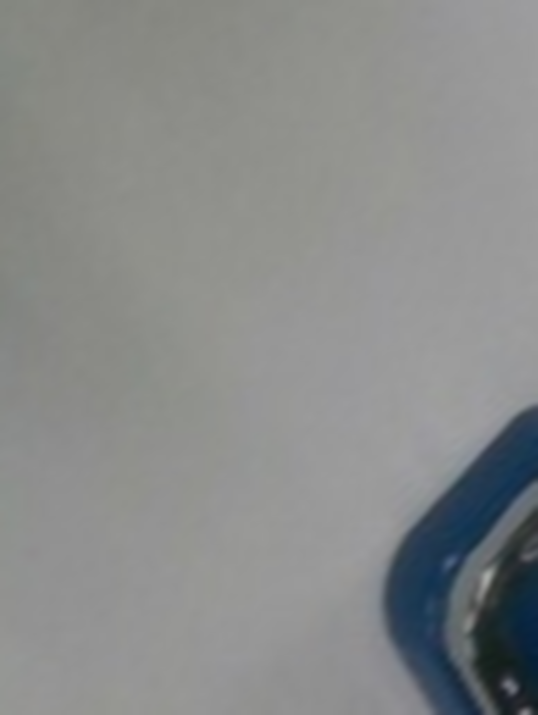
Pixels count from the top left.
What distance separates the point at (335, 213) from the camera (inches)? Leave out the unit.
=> 7.7
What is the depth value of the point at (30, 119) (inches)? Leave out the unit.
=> 6.5
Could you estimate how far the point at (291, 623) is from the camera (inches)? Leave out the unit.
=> 8.0
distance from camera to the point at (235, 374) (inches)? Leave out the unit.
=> 7.5
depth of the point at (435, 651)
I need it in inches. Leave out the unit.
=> 8.4
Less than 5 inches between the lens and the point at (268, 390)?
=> no
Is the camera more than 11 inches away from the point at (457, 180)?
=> no
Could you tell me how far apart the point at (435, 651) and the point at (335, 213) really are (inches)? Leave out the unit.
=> 3.1
